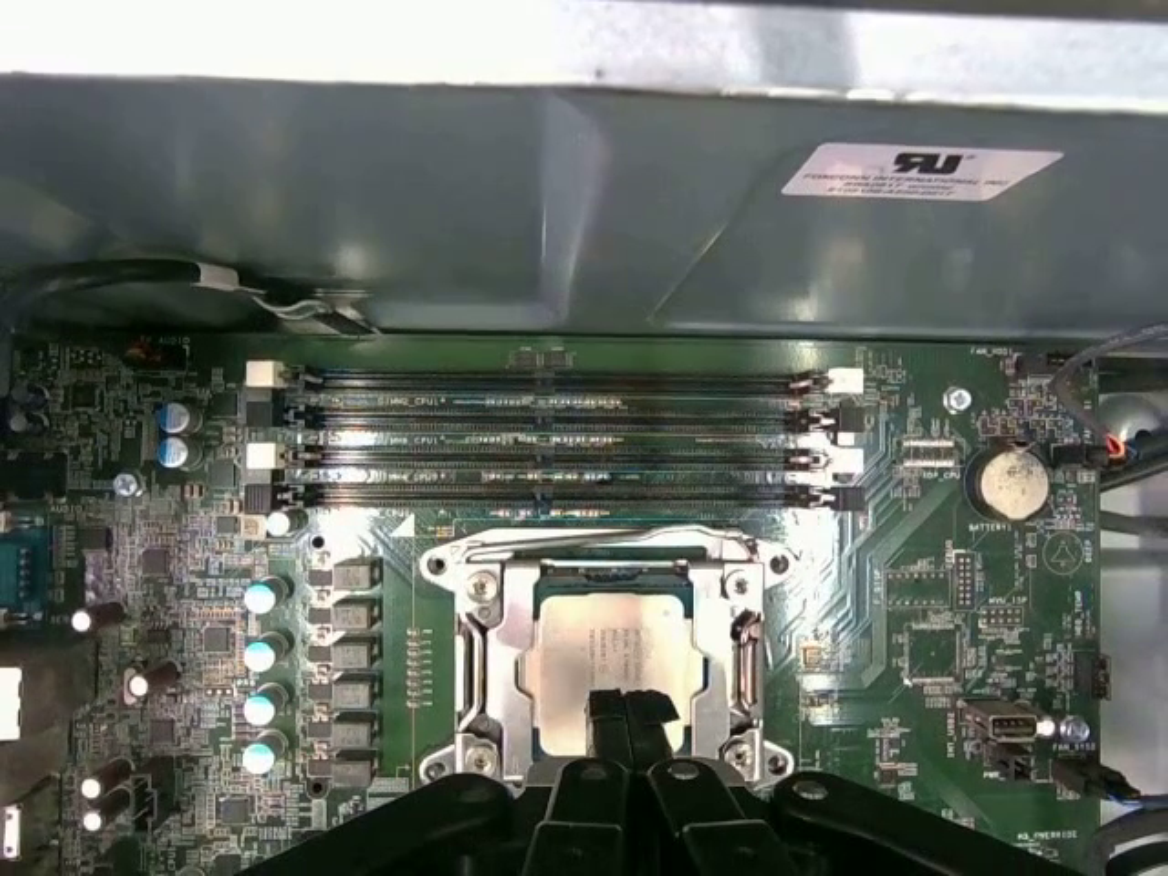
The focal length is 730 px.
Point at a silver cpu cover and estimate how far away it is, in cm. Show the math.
Location: (566, 612)
Edges: (457, 656), (763, 656)
Size in pixels = 763 − 457 = 306 px
Real size ≈ 8.2 cm
Depth = focal length × real size / size in pixels = 730 × 8.2 / 306 = 19.6 cm
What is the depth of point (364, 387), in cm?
19.4
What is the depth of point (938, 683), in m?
0.204
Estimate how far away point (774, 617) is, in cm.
20.1
